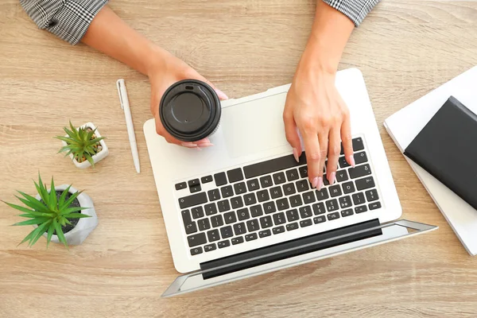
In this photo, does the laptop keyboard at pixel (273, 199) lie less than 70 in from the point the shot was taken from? Yes
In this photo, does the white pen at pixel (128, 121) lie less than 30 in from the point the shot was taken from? No
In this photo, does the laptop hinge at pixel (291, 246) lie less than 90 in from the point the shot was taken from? Yes
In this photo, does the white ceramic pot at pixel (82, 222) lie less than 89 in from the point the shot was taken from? Yes
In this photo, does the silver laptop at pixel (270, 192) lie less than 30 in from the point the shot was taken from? No
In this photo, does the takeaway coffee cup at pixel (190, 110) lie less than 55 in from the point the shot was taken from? Yes
